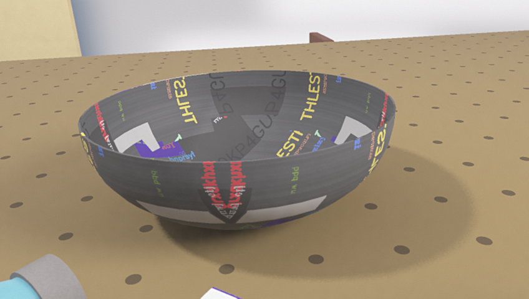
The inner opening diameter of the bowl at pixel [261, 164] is 18 cm.
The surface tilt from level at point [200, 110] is 59 degrees.
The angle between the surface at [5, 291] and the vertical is 68 degrees.
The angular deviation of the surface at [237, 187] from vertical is 10 degrees.
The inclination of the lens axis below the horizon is 22 degrees.
